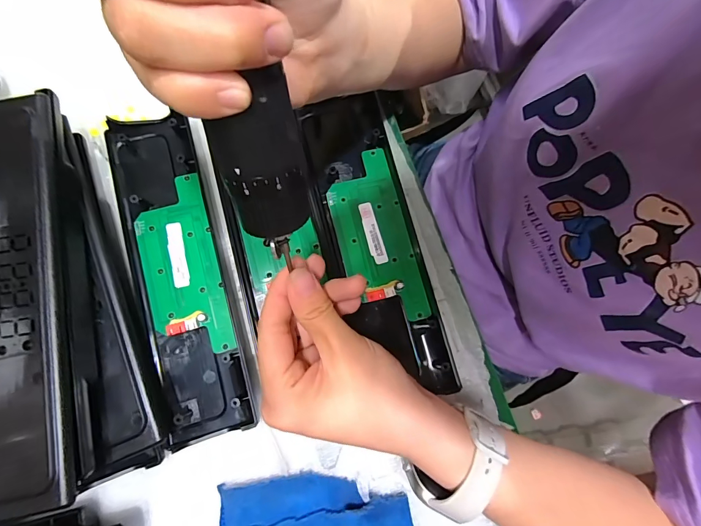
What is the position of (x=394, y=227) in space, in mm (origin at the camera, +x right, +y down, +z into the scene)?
(35, -27, 284)

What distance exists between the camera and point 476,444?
0.198m

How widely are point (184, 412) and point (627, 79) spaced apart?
13.31 inches

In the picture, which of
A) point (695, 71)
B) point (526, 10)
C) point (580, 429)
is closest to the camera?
point (695, 71)

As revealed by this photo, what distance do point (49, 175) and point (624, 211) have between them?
13.60 inches

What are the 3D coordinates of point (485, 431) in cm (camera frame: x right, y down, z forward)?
(7.7, 9.6, 20.8)

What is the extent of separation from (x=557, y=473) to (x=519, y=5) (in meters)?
0.307

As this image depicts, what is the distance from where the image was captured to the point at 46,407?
0.656ft

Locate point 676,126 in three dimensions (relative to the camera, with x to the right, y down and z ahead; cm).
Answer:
(16.1, -6.7, 18.0)

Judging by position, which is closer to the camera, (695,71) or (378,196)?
(695,71)

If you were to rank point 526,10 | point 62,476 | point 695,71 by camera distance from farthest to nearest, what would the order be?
point 526,10 → point 62,476 → point 695,71

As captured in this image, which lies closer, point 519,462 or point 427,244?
point 519,462

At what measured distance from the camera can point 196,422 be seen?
0.258 m

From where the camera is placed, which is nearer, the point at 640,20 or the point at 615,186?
the point at 640,20

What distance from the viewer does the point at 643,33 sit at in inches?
7.20

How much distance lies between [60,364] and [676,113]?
0.353 metres

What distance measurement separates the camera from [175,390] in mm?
263

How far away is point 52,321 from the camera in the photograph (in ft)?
0.696

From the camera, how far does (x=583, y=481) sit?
0.234m

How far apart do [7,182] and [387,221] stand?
0.246 meters

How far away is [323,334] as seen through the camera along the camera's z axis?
7.62 inches

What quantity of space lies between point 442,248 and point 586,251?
99 mm

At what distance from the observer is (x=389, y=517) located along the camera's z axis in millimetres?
249
